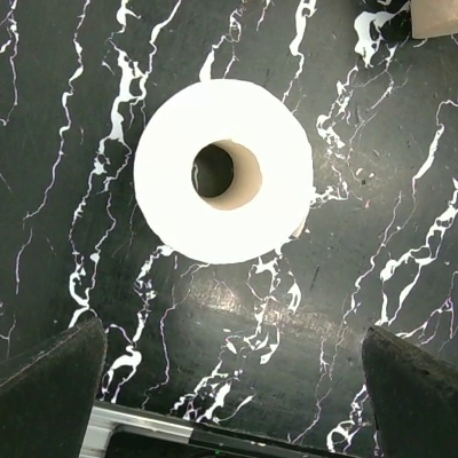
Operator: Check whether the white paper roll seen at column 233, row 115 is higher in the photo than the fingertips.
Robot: Yes.
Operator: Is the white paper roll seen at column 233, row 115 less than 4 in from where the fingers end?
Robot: No.
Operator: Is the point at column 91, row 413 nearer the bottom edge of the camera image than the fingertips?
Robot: Yes.
